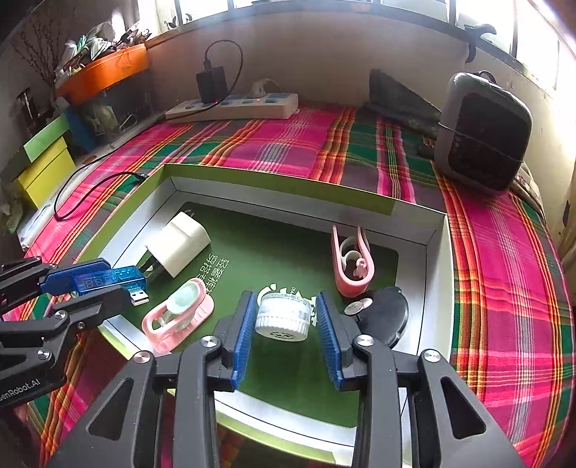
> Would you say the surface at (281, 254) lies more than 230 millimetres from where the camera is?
nope
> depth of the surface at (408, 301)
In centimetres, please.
12.7 centimetres
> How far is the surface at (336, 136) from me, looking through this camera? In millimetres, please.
282 millimetres
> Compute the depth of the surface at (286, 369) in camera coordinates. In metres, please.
0.108 metres
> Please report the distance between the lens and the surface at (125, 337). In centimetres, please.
11.7 centimetres
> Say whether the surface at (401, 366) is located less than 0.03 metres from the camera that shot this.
nope
